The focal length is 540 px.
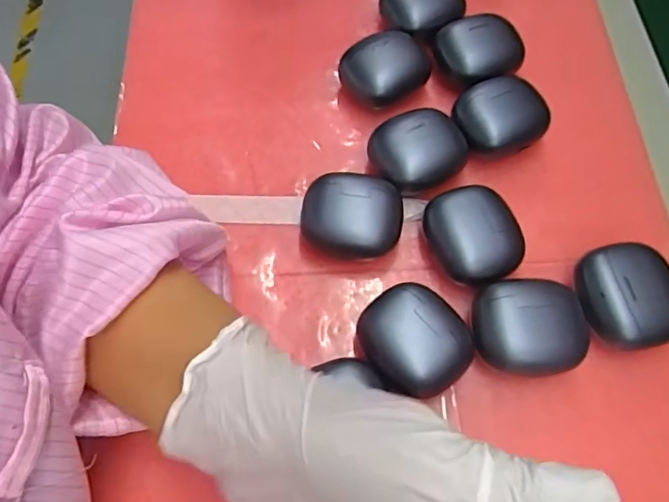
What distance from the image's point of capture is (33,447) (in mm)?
183

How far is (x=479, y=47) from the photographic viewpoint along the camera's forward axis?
1.146 feet

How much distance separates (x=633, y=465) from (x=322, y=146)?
0.252m

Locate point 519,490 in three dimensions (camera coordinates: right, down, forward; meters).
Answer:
(0.056, 0.072, 0.162)

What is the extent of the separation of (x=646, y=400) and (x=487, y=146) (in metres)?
0.166

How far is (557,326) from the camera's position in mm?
268

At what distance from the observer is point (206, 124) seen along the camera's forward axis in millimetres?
356

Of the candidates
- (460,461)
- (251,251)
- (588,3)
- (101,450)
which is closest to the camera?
(460,461)

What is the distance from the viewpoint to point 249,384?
7.09 inches

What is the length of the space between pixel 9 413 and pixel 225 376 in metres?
0.073

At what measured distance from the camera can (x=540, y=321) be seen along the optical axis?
0.269 meters

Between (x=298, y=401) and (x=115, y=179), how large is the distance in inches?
5.62

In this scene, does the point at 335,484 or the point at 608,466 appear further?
the point at 608,466

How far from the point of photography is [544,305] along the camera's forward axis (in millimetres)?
270

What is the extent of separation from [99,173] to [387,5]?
237 mm

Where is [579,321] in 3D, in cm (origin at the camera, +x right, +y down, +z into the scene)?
(12.5, 3.6, 27.3)

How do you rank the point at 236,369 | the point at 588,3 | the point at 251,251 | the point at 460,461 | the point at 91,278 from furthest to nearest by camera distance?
1. the point at 588,3
2. the point at 251,251
3. the point at 91,278
4. the point at 236,369
5. the point at 460,461

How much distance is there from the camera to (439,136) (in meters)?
0.320

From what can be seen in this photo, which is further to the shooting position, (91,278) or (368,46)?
(368,46)

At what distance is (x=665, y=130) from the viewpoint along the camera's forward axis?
31.38 inches

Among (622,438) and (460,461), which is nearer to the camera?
(460,461)

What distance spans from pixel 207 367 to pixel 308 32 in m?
0.288

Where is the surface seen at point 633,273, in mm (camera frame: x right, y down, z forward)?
(155, 12, 279)
